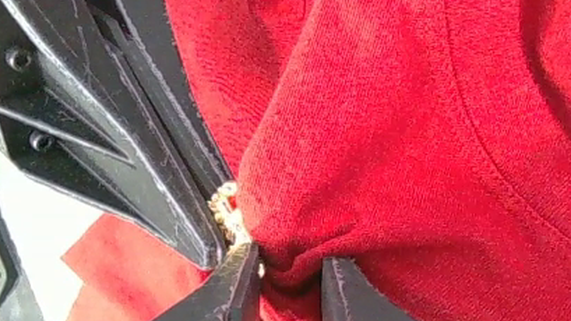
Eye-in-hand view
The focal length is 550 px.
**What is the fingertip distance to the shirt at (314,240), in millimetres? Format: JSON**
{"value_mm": 14}

